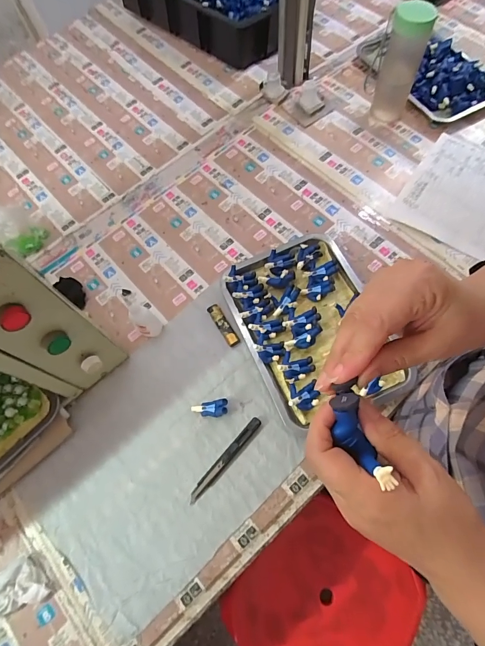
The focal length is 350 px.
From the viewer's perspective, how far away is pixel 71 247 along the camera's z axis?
0.685 m

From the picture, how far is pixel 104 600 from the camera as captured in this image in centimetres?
43.8

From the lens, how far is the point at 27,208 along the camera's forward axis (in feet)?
2.467

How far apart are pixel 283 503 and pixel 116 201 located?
62.7 cm

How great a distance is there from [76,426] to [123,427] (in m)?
0.070

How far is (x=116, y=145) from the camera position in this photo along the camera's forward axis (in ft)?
2.573

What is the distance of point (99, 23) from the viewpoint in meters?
0.937

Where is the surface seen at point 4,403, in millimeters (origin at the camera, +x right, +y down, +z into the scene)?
(-349, 122, 532)

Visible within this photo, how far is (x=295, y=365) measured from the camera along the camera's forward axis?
0.527m

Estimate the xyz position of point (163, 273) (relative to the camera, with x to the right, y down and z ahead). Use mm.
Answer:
(-138, -83, 643)

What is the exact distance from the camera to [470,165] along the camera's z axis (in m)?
0.676

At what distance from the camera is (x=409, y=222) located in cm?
62.0

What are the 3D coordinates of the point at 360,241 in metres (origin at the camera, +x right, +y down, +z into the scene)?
(0.214, -0.141, 0.628)

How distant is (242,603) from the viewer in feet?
1.969

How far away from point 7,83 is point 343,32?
81.5cm

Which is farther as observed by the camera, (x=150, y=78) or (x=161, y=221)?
(x=150, y=78)

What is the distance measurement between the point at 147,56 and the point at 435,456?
1.026 m

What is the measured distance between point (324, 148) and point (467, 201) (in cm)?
28.3

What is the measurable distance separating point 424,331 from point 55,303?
1.267 ft

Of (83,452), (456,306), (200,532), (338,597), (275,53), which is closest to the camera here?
(456,306)

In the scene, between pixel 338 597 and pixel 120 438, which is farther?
pixel 338 597

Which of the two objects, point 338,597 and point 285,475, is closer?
point 285,475

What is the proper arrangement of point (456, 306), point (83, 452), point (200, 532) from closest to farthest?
point (456, 306), point (200, 532), point (83, 452)
